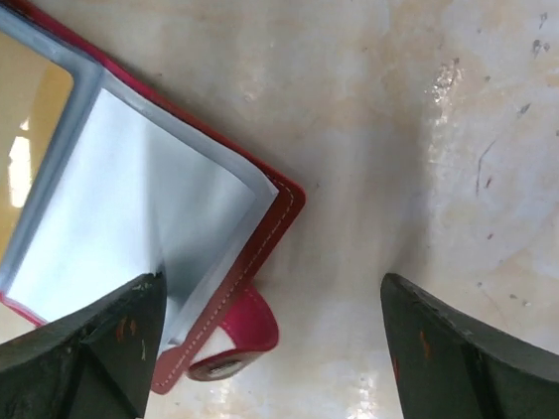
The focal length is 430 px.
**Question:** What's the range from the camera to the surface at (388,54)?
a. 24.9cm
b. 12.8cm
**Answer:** b

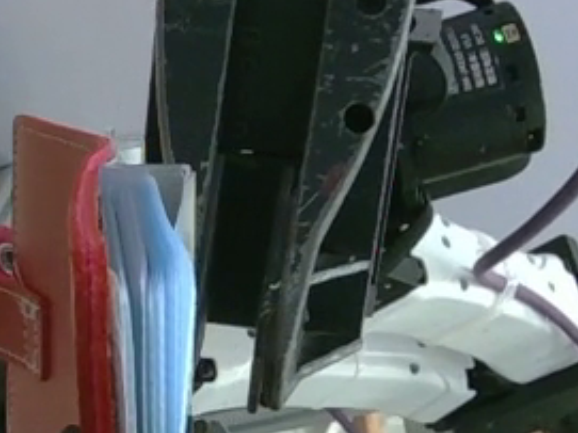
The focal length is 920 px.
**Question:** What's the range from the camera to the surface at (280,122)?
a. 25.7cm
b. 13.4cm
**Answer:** a

